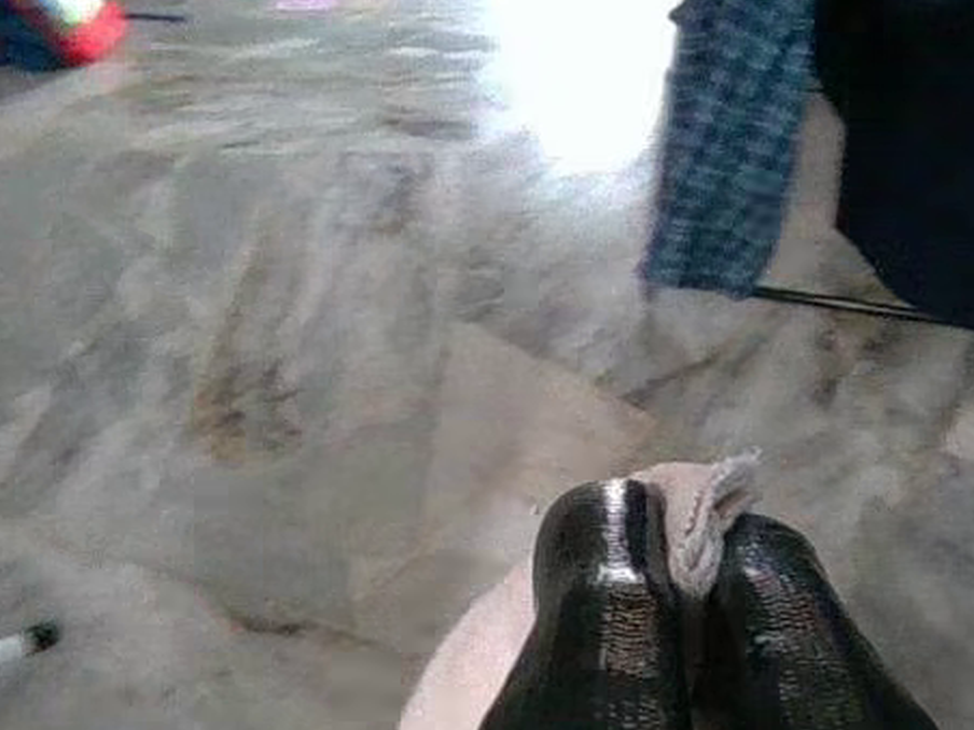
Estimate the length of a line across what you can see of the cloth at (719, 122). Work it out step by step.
Actual size ≈ 8.7 cm
Edge pixels: (668, 116), (796, 133)
Apparent size = √((796 - 668)² + (133 - 116)²) = 129 px
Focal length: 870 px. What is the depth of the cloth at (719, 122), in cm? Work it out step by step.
Distance = focal length · actual size / apparent size = 870 · 8.7 / 129 = 58.7 cm
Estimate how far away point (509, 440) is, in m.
1.054
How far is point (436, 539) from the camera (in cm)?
95.4
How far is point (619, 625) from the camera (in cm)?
6.6
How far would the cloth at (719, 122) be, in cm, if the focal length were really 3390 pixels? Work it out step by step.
Distance = focal length · actual size / apparent size = 3390 · 8.7 / 129 = 228.6 cm
